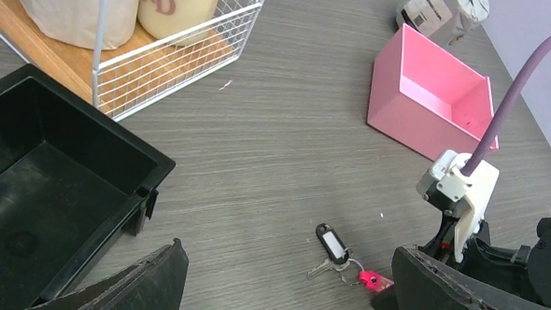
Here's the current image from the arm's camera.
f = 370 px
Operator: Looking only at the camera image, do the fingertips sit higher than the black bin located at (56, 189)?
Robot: no
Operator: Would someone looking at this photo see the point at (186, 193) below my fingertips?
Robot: no
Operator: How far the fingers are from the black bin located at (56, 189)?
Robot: 241 mm
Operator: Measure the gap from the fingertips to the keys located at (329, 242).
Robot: 243 mm
